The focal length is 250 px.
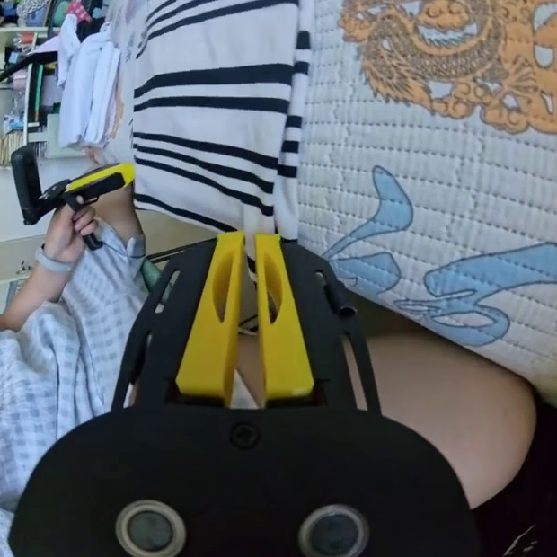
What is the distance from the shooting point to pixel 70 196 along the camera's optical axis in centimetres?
27.5

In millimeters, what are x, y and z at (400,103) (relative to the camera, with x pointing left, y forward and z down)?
(-67, 104, -88)

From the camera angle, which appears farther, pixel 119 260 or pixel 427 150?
pixel 119 260

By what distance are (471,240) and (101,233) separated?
53.0 cm

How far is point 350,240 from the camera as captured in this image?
0.15 m

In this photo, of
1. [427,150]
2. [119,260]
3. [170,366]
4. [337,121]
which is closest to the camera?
[170,366]

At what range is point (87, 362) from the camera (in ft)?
0.79

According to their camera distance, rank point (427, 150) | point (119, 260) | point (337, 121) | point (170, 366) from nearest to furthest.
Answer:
point (170, 366) → point (427, 150) → point (337, 121) → point (119, 260)

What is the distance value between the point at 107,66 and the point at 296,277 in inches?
26.30

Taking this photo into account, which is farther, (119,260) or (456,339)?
(119,260)

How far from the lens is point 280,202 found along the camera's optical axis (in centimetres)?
16.9

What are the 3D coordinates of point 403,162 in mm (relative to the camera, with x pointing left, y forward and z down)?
(-67, 114, -58)

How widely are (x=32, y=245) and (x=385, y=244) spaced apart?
301.1 centimetres

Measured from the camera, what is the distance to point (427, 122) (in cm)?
9.9

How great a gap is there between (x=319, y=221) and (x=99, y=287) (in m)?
0.35

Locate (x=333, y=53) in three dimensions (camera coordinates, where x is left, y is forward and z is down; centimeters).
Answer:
(-3.9, 11.5, -13.6)

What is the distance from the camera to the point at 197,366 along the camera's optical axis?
0.218 ft

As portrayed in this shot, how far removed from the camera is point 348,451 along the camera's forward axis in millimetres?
48

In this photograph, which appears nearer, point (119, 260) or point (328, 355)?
point (328, 355)

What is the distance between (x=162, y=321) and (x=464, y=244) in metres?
0.14

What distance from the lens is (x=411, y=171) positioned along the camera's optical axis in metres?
0.11

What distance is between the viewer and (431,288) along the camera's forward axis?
125 mm
